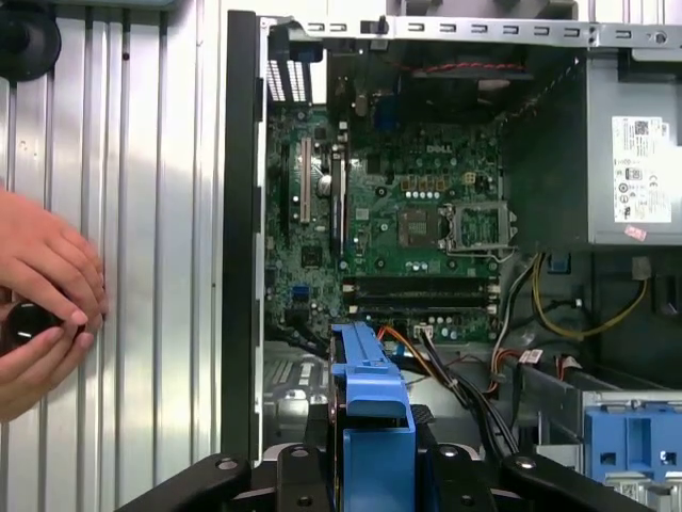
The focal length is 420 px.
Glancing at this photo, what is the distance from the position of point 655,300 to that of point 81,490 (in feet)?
1.855

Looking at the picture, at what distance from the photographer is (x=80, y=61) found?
0.458 m

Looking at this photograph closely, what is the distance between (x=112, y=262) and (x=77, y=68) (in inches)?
8.52

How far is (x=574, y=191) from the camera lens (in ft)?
1.053

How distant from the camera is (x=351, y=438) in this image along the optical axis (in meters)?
0.124

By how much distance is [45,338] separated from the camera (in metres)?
0.386

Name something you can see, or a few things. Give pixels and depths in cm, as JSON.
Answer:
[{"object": "motherboard", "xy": [417, 224], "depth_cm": 44.1}, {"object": "disk", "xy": [368, 411], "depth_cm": 12.6}]

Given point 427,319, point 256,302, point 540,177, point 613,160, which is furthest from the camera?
point 427,319

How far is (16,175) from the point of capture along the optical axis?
45.1 cm

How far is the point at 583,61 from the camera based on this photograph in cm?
31.0

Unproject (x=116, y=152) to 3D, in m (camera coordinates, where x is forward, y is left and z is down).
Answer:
(0.456, 0.241, -0.118)

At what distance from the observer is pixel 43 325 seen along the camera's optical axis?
39.5cm

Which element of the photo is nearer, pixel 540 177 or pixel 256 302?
pixel 256 302

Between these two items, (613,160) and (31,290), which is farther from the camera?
(31,290)

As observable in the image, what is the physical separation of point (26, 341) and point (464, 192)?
0.452 metres

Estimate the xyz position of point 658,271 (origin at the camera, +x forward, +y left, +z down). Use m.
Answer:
(0.350, -0.268, 0.009)

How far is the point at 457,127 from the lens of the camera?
45.2cm

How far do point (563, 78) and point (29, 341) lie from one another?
51.6 cm
